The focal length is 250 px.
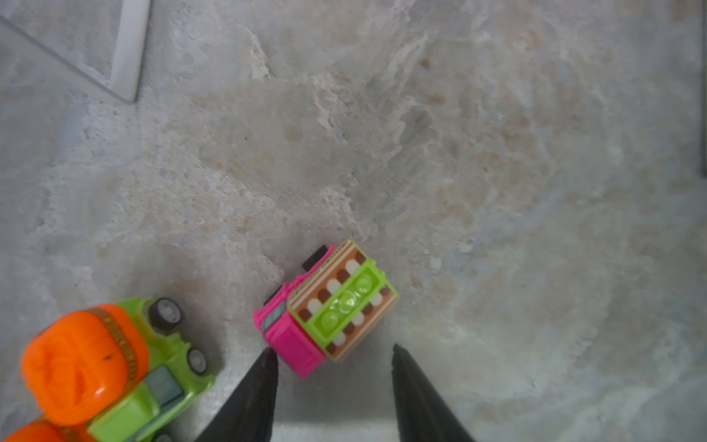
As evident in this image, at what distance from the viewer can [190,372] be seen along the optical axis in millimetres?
96

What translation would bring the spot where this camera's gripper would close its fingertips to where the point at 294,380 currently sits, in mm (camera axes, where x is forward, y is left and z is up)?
(14, 16, -15)

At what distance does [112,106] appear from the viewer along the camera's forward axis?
4.51 inches

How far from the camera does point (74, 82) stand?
4.52 inches

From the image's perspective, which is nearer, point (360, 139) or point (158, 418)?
point (158, 418)

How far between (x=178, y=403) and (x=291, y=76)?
13.3cm

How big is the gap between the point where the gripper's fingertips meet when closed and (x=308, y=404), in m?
0.03

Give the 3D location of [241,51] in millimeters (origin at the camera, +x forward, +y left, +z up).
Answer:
(118, 44, 75)

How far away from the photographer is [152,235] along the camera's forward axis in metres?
0.11

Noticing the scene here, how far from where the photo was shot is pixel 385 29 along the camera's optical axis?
0.12 meters

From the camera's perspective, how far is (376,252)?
11.3cm

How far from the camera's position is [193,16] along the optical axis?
11.8 centimetres

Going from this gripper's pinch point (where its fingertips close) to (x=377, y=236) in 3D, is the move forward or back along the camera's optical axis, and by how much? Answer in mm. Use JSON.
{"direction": "forward", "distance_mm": 19}

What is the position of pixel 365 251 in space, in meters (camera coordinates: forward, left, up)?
(0.113, -0.014, -0.013)

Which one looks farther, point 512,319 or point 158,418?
point 512,319

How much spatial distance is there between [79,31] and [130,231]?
0.305 feet

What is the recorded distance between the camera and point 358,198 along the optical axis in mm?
115

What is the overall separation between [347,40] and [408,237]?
0.09m

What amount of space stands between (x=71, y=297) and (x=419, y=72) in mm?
185

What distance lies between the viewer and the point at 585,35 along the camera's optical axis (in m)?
0.12

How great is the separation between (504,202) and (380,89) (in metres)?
0.08

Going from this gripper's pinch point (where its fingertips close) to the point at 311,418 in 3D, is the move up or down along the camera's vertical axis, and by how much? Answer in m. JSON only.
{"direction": "down", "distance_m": 0.030}

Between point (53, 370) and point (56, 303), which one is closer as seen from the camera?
point (53, 370)

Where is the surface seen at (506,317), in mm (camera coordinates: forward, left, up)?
(113, -78, -41)
